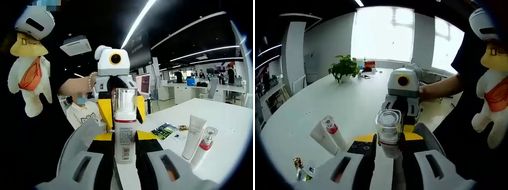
[request] Is the dark sachet located at (x=165, y=130) more distant from the camera than 95 centimeters? (yes/no)
[reply] no
[request] Is the pump bottle located at (x=125, y=126) more distant from the camera than 5 centimeters? (yes/no)
[reply] yes
[request] Is point (x=123, y=92) more distant from the camera than 13 centimeters? (yes/no)
[reply] no
[request] Is point (x=95, y=140) more distant from the camera than 15 centimeters? (yes/no)
[reply] no
[request] Is point (x=140, y=148) more distant from the camera than 11 centimeters? (yes/no)
[reply] no
[request] Is point (x=78, y=43) more distant from the camera than 80 centimeters? (yes/no)
[reply] yes
[request] Of point (x=98, y=163) and point (x=139, y=98), which lies nearer to the camera? Reply in plain English.
[reply] Out of point (x=98, y=163) and point (x=139, y=98), closest to the camera is point (x=98, y=163).
[request] Between the dark sachet located at (x=165, y=130) and point (x=98, y=163), how far is it, in centimetres? Reply in plain English.
[reply] A string stretched from point (x=98, y=163) to the dark sachet located at (x=165, y=130) would measure 48.3 centimeters.
